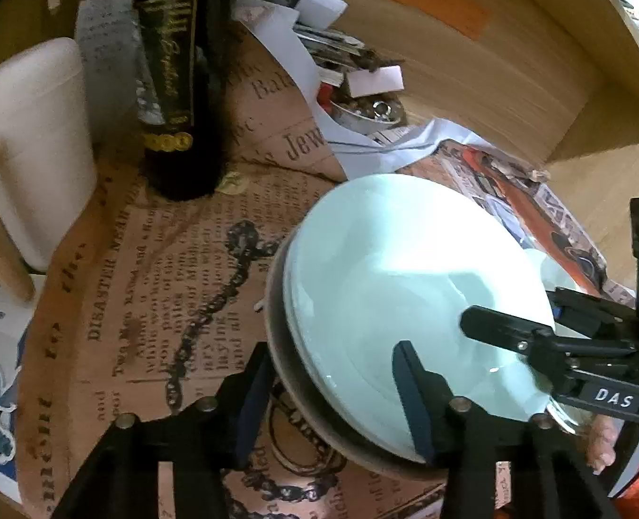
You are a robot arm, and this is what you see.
When pixel (408, 368) and pixel (261, 77) are compared by distance to the camera, the closer is pixel (408, 368).
Pixel (149, 347) has a depth from the camera of 5 inches.
Out of pixel (146, 199) and pixel (456, 414), the one further from the camera is pixel (146, 199).
